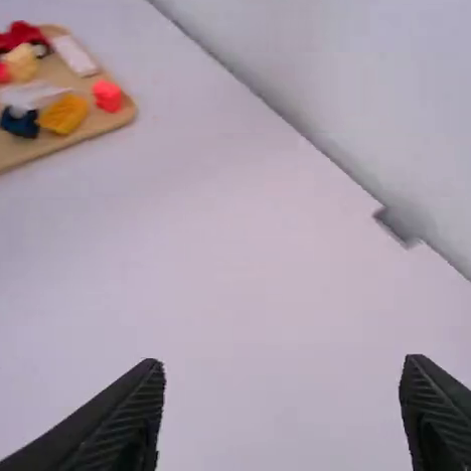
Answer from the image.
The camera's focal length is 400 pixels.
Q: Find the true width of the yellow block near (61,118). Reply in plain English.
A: Somewhere near 4.4 cm.
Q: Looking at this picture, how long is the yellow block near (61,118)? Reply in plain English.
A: Looks like 6.5 cm.
